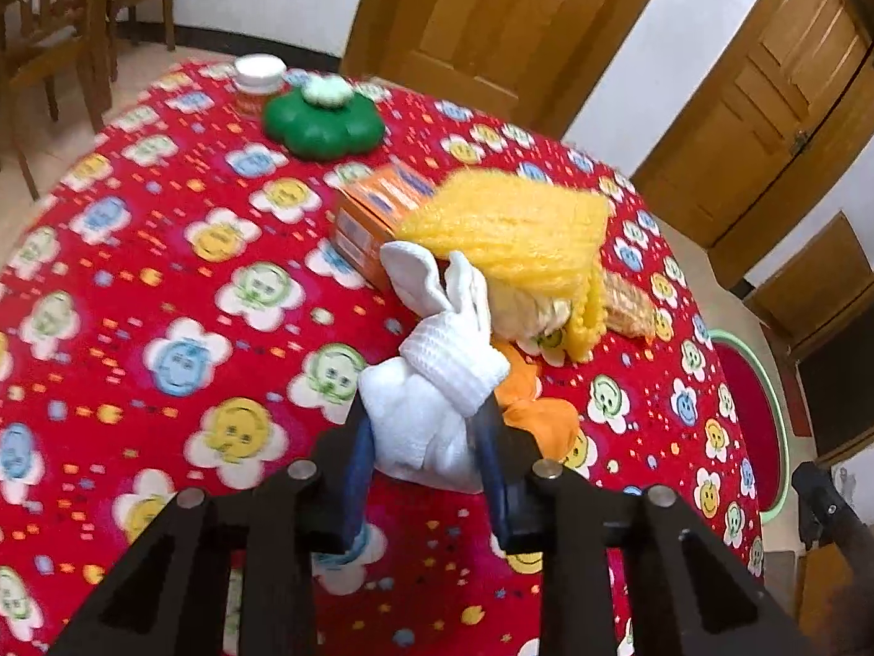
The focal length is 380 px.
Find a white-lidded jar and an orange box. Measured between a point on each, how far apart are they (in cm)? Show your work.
White-lidded jar: pixel (258, 79), depth ≈ 23.2 cm
Orange box: pixel (373, 213), depth ≈ 17.3 cm
Difference across the image ≈ 16.3 cm
Depth difference = 23.2 − 17.3 = 5.9 cm
Distance = √(difference across the image² + depth difference²) = √(16.3² + 5.9²) = 17.3 cm
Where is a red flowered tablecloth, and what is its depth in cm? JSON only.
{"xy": [125, 324], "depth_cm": 14.0}
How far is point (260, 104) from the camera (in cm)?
25.0
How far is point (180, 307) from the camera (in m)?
0.157
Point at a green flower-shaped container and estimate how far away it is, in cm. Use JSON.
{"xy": [323, 123], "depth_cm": 24.1}
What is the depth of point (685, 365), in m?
0.255
